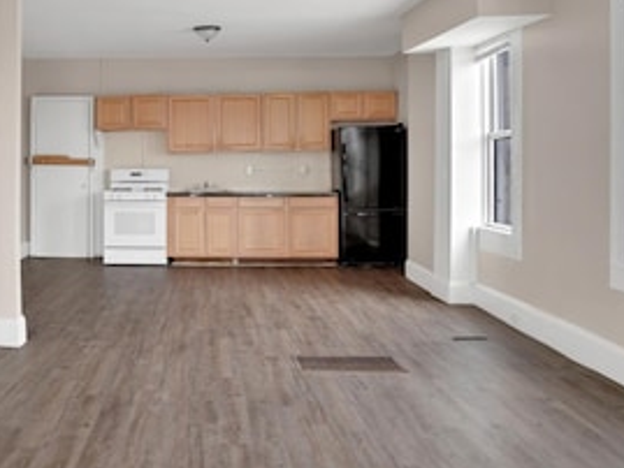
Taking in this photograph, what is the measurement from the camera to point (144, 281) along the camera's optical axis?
22.6ft

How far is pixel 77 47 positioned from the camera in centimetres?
736

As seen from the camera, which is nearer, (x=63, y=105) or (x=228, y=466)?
(x=228, y=466)

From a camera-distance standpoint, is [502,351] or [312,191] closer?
[502,351]

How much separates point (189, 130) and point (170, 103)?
43 centimetres

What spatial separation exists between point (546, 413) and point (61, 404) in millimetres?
2393

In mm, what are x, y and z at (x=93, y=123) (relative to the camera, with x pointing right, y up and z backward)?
(-2830, 1429, -8136)

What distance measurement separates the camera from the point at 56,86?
8.11 metres

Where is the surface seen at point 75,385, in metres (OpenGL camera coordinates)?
(-1.31, -0.84, -3.53)

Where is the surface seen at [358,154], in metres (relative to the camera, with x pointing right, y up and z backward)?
(0.50, 0.98, -8.21)

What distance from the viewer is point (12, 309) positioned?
421 centimetres

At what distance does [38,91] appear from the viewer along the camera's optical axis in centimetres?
809

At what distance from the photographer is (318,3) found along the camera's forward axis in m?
5.61

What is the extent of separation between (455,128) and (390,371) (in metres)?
2.70

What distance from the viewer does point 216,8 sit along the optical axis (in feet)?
18.3

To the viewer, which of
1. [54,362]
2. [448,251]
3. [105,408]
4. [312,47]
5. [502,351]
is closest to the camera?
[105,408]

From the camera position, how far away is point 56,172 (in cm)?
819

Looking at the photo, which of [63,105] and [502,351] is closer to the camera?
[502,351]

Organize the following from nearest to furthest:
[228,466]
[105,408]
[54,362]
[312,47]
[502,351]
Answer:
[228,466]
[105,408]
[54,362]
[502,351]
[312,47]

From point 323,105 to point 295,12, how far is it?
250cm

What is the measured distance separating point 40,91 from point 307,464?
6.95 m

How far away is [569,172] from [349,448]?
2.50 meters

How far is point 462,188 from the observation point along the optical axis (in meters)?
6.13
